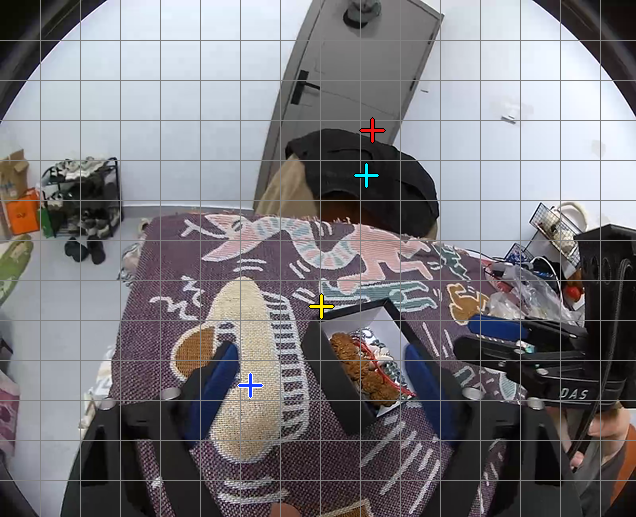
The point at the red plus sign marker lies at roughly 147 cm from the camera.
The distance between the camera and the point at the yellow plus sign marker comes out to 32 cm.
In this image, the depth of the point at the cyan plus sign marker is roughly 60 cm.
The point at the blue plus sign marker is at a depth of 22 cm.
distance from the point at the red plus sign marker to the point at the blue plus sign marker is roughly 175 cm
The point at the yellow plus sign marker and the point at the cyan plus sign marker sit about 43 cm from each other.
